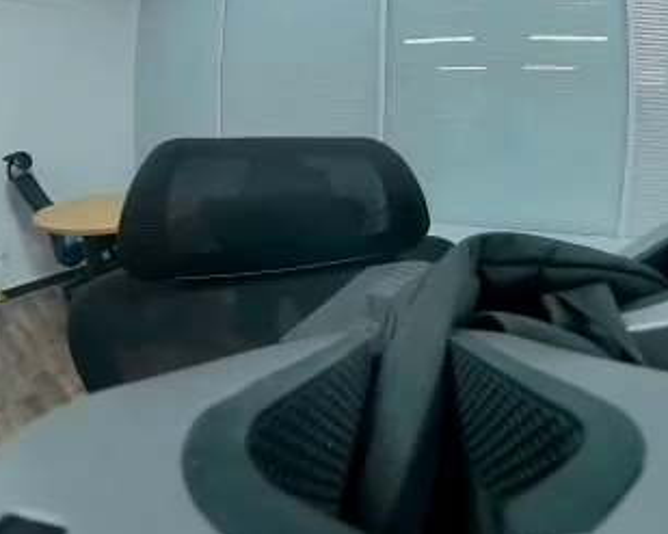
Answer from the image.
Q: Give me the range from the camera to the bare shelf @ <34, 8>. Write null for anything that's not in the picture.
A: null
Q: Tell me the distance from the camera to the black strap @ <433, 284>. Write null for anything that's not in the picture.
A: 0.109 m.
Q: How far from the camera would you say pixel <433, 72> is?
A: 1.165 m.
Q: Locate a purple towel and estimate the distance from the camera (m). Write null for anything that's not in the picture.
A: null
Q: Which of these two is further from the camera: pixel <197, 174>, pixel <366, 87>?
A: Pixel <366, 87>.
